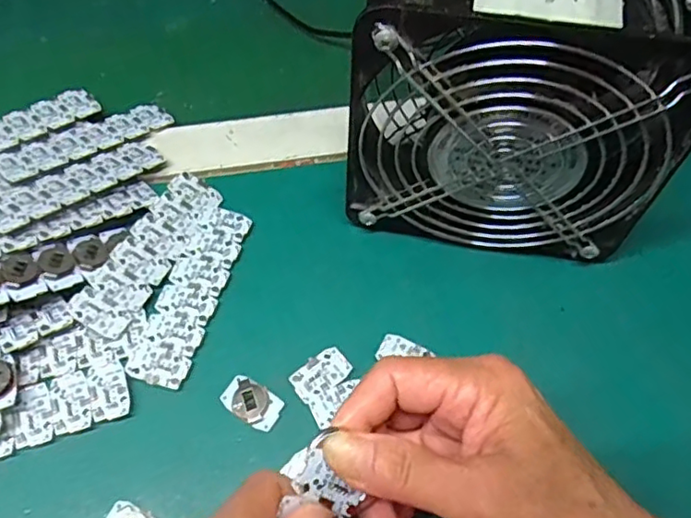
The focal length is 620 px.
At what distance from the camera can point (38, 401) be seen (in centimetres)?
29.3

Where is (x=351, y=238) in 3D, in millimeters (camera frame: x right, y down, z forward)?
(3, -12, 354)

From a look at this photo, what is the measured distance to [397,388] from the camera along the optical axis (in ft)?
0.73

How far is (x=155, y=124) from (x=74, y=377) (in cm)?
17.1

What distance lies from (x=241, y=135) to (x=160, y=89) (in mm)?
76

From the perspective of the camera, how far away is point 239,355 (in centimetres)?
31.3

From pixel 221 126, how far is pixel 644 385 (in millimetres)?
287

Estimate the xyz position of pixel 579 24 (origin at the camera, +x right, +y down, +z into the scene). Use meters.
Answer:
(0.085, -0.086, 0.227)

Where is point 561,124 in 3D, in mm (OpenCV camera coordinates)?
(92, -57, 265)

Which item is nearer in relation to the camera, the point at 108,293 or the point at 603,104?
the point at 603,104

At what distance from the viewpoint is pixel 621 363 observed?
1.072ft

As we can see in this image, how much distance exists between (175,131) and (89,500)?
8.76 inches

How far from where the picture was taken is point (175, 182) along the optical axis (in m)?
0.36

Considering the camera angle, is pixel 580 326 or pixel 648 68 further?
pixel 580 326

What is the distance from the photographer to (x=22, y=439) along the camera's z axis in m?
0.28

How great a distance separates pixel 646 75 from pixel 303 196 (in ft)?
0.63

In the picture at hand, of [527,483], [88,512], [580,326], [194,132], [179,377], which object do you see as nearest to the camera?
[527,483]

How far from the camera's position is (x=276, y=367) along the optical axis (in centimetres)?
31.0

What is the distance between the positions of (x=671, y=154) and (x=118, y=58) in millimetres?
358

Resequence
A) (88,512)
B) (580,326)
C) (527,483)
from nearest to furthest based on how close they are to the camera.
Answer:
(527,483), (88,512), (580,326)

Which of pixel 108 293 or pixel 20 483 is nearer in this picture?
pixel 20 483

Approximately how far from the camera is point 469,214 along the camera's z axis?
0.33 m

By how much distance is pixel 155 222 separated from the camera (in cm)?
34.2
